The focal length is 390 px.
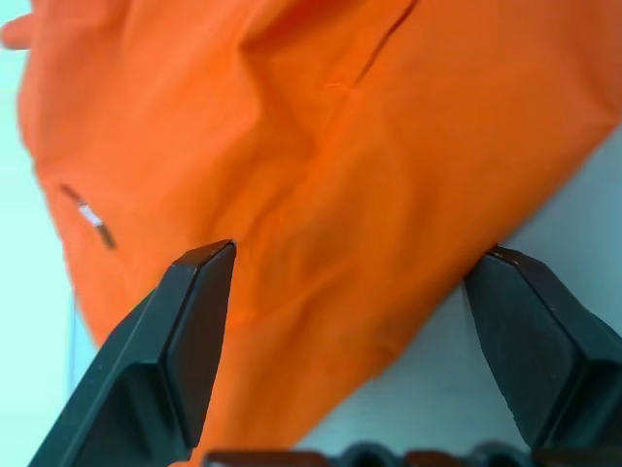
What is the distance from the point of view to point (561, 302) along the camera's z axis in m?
0.069

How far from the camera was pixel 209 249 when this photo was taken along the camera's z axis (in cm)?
9.2

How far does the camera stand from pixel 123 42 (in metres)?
0.168

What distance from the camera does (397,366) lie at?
0.096 meters

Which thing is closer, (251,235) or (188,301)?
(188,301)

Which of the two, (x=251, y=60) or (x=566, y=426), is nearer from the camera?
(x=566, y=426)

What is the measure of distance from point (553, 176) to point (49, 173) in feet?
0.683

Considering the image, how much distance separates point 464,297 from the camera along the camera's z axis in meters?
0.093

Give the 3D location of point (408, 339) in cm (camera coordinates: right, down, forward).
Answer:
(2.4, 2.7, 9.6)

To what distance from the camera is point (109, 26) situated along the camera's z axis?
0.558 ft

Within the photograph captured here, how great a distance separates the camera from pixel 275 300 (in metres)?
0.104

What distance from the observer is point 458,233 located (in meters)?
0.088

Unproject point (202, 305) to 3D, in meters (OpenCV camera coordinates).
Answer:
(-0.021, 0.014, 0.075)

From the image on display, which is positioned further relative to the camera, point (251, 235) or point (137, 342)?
point (251, 235)

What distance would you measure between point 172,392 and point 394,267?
55 mm

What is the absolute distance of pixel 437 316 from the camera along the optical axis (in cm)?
9.4

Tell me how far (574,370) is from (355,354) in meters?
0.049

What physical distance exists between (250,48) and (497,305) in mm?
92

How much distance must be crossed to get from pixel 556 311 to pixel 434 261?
0.090ft

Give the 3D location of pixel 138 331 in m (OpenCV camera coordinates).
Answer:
(-0.030, 0.017, 0.066)

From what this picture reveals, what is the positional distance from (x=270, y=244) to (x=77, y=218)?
0.117 m
